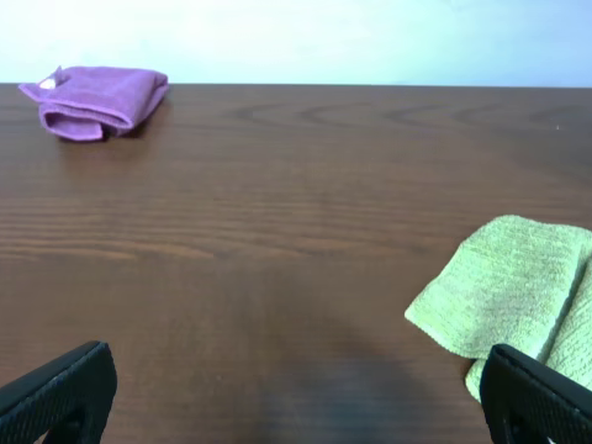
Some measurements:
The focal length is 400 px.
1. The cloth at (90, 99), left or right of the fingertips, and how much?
22.5 centimeters left, approximately.
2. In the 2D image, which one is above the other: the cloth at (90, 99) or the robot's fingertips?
The cloth at (90, 99) appears above the robot's fingertips in the 2D image.
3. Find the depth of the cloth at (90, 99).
43.5 centimeters.
